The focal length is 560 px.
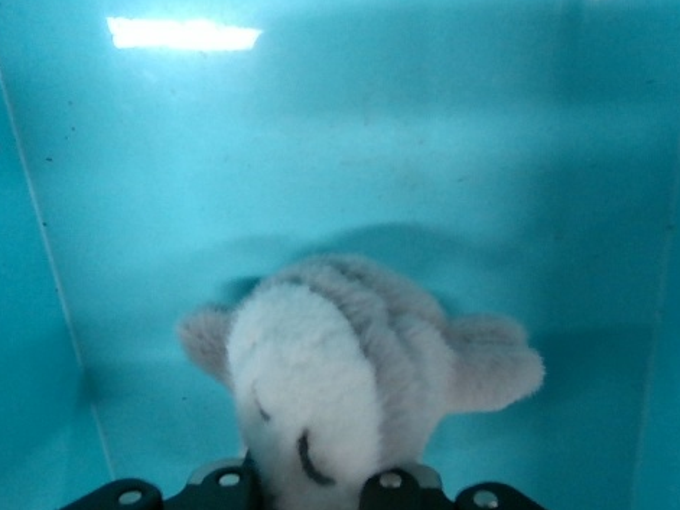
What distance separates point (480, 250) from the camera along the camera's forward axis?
7.72 inches

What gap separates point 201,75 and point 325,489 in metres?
0.127

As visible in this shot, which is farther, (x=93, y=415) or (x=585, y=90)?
(x=93, y=415)

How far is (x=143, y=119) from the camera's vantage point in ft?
0.597

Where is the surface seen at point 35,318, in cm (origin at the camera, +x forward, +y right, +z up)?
(19.0, -10.2, -2.1)

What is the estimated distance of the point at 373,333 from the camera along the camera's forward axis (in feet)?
0.437

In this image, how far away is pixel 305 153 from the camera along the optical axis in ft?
0.606

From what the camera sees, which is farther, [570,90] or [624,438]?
[624,438]

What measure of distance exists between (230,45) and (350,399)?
11.5 cm

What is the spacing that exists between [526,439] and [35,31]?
22.9cm

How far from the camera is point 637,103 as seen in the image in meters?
0.176

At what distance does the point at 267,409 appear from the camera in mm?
124

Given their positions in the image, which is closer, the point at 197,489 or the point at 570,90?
the point at 197,489

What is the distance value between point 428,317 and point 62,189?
5.11 inches

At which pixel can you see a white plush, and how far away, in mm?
(341, 393), 121 mm

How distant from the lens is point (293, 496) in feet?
0.403

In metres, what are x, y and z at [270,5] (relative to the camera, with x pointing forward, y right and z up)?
(0.168, -0.021, 0.076)

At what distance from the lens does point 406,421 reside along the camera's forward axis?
12.9cm
